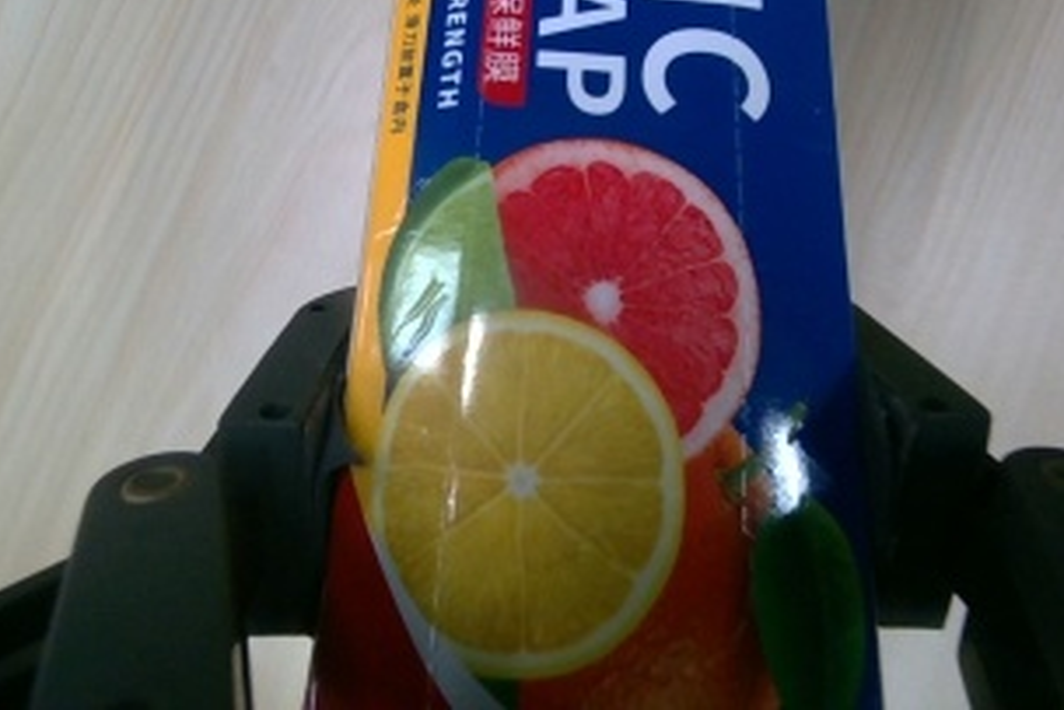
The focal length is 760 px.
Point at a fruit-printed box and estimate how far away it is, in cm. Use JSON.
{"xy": [603, 550], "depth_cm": 7.4}
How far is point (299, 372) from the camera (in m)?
0.083
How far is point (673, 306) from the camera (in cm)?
8.1
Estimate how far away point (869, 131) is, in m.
0.241
